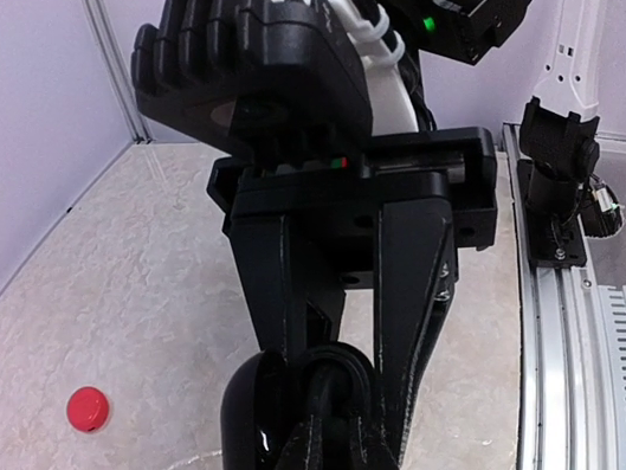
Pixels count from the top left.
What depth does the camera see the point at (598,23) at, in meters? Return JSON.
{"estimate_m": 0.284}
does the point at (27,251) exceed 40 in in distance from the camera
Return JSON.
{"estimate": false}
